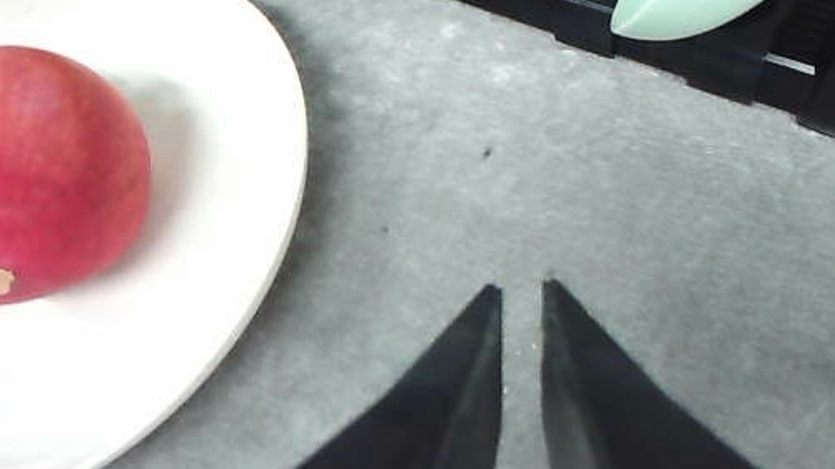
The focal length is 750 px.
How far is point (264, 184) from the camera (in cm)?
25.6
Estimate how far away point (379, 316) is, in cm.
24.0
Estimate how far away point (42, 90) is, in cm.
22.2
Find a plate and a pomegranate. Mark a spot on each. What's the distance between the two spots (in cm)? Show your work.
Plate: pixel (224, 114), depth ≈ 28.3 cm
Pomegranate: pixel (47, 171), depth ≈ 21.6 cm
Offset across the image ≈ 3.0 cm
Depth offset = 28.3 − 21.6 = 6.7 cm
Total distance = √(offset across the image² + depth offset²) = √(3.0² + 6.7²) = 7.3 cm
